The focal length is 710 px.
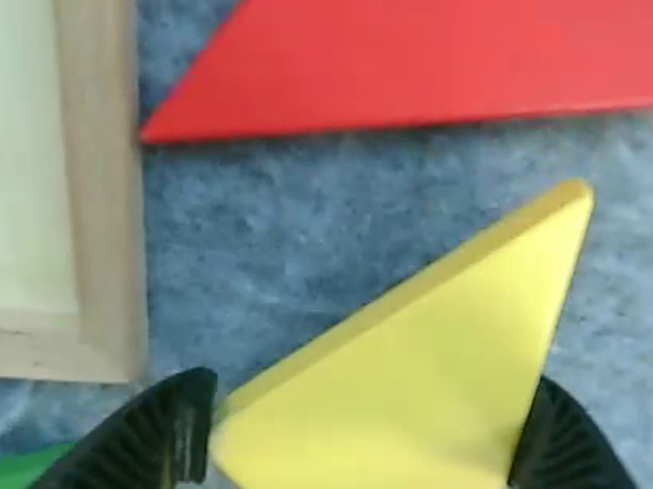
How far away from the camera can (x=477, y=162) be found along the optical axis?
0.381 feet

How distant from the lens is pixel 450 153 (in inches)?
4.55

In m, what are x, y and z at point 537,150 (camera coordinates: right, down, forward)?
(0.033, -0.015, 0.115)

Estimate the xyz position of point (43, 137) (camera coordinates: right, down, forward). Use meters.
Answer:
(-0.045, -0.017, 0.113)

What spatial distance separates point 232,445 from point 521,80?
0.226ft

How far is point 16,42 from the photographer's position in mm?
108

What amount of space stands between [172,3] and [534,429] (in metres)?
0.083

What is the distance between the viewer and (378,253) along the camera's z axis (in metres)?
0.122

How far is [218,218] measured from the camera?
4.71 inches

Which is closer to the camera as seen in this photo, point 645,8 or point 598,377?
point 645,8

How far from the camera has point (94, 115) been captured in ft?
0.344

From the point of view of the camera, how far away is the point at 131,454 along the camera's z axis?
9.6 cm

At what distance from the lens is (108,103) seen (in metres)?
0.105

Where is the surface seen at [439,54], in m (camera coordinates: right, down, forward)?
(0.016, -0.027, 0.103)

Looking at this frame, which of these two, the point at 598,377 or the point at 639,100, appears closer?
the point at 639,100

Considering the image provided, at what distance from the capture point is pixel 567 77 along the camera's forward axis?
10.3 centimetres

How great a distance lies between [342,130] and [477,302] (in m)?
0.035

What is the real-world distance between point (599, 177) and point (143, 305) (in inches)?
3.04

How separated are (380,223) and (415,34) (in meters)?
0.032

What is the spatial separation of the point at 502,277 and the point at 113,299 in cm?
6.1
